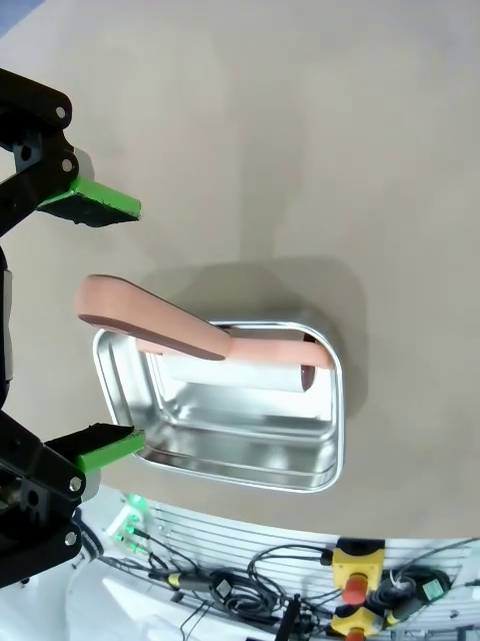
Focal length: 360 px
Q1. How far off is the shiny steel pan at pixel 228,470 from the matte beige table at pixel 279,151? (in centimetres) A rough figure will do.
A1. around 23cm

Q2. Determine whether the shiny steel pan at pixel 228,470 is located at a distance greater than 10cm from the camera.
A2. yes

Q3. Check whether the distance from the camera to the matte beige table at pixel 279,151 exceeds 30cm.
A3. no

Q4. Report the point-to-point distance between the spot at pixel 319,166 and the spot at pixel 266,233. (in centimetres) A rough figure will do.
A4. around 6cm

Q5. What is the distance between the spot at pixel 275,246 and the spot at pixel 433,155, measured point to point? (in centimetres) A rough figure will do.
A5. around 12cm

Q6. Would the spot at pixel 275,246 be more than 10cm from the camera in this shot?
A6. yes

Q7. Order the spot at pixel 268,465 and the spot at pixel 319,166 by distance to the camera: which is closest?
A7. the spot at pixel 319,166

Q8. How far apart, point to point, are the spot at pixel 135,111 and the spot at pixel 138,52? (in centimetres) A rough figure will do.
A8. around 5cm

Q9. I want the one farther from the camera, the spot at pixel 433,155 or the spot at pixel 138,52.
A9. the spot at pixel 138,52

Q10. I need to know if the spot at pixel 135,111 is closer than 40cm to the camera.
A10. yes

